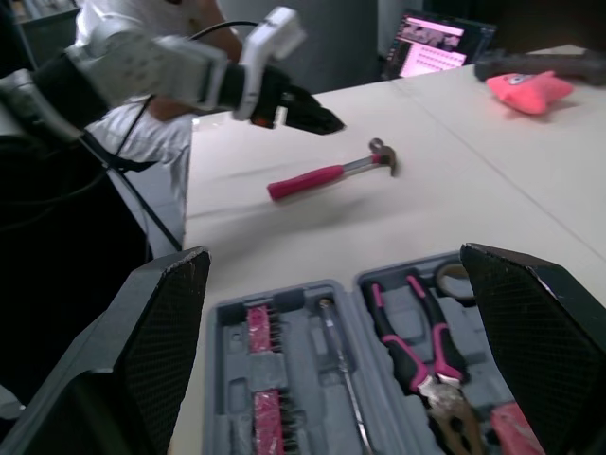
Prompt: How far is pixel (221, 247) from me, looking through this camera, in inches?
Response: 15.9 inches.

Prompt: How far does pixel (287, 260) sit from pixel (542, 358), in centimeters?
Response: 31.2 centimeters.

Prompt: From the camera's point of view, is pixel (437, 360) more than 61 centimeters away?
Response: No.

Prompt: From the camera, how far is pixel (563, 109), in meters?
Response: 0.546 meters.

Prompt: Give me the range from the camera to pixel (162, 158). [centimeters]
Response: 118.0 centimeters.

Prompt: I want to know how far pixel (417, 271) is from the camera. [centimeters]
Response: 33.1 centimeters.

